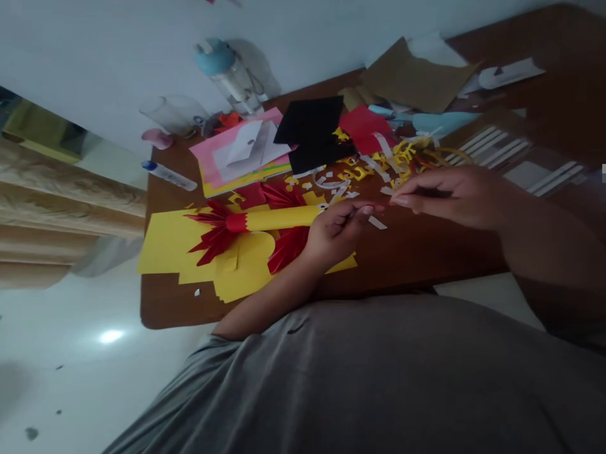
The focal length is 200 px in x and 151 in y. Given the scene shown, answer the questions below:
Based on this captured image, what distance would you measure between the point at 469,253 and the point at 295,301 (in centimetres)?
33.7

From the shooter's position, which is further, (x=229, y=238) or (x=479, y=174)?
(x=229, y=238)

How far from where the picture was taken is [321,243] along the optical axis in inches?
10.37

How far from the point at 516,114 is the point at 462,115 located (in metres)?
0.093

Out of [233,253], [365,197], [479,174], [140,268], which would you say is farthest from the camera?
[140,268]

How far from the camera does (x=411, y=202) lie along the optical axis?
0.224 meters

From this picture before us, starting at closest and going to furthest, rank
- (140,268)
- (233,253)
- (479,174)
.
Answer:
(479,174) → (233,253) → (140,268)

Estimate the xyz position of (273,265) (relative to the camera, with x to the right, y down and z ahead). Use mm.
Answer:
(-58, 101, 399)

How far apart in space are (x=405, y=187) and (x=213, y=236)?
0.389 metres

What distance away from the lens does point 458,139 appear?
370 mm

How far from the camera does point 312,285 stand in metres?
0.305

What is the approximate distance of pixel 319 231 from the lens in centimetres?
26.1

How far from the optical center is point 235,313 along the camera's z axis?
0.316 metres

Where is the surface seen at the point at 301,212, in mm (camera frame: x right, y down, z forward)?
(-1, -39, 409)

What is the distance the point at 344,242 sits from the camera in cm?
25.9

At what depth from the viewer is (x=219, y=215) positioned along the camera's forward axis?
47.2 centimetres

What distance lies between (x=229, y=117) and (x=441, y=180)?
2.122 ft

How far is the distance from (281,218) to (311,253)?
0.162 metres

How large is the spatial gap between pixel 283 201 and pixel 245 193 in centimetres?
12.7

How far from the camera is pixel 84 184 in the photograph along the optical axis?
0.744 meters

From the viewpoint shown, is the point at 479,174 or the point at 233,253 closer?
the point at 479,174

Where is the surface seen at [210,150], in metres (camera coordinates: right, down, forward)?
(-0.256, -0.285, 0.570)
